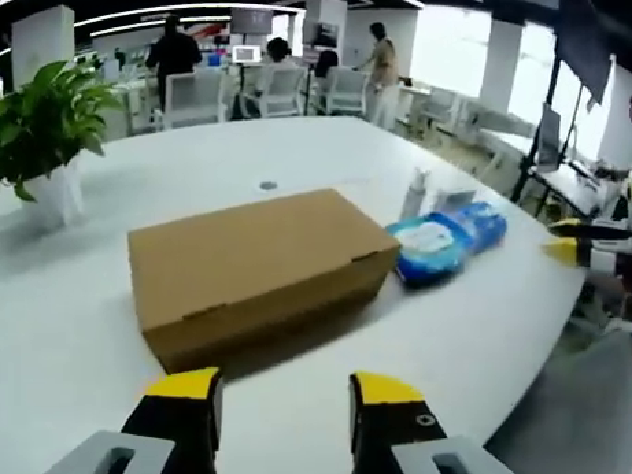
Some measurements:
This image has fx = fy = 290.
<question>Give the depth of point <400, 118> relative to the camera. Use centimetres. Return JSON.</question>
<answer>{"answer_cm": 460.4}</answer>
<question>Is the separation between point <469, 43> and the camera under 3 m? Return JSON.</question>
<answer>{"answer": false}</answer>
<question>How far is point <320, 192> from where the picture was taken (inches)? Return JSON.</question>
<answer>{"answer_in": 16.8}</answer>
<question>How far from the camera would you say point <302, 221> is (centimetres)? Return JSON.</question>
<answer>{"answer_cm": 36.3}</answer>
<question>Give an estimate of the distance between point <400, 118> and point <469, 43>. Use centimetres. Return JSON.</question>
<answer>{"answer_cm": 198.2}</answer>
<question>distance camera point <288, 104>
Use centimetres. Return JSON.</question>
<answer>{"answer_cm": 265.5}</answer>
